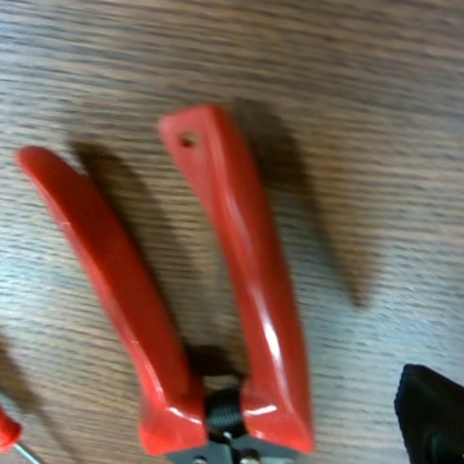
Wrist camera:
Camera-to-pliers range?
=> Approx. 12 cm
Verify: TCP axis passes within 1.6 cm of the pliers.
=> No
